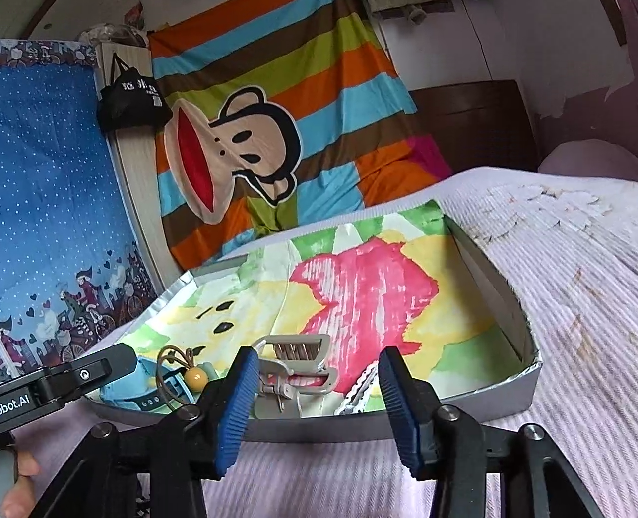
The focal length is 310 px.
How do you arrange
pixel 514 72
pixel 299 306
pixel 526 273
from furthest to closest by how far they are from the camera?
pixel 514 72 > pixel 299 306 > pixel 526 273

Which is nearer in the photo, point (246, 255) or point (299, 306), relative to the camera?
point (299, 306)

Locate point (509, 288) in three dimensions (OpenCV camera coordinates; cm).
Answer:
(12.1, 1.7, 16.5)

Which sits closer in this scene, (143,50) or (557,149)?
(557,149)

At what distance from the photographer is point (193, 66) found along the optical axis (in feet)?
4.499

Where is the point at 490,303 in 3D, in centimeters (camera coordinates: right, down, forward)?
(12.5, 3.1, 19.6)

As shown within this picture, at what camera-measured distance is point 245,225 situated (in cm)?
126.4

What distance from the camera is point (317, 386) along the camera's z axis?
0.175 m

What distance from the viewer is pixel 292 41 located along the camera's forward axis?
1.334 metres

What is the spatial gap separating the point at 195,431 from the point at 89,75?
1.563m

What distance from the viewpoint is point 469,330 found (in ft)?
0.615

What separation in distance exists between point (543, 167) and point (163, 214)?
164.2cm

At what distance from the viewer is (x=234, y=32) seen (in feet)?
4.318

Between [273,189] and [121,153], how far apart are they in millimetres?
750

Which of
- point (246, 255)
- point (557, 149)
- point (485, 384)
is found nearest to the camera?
point (485, 384)

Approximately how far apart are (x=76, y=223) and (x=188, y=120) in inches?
31.31

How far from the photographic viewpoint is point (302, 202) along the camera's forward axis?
4.125 feet

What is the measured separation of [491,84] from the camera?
3.992 feet

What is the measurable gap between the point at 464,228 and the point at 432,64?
1.471 m

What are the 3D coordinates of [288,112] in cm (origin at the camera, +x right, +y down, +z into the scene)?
(-15.0, -73.9, 140.2)

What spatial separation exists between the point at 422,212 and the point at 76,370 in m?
0.341

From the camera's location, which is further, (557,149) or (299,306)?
(557,149)

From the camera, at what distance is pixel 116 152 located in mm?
1092
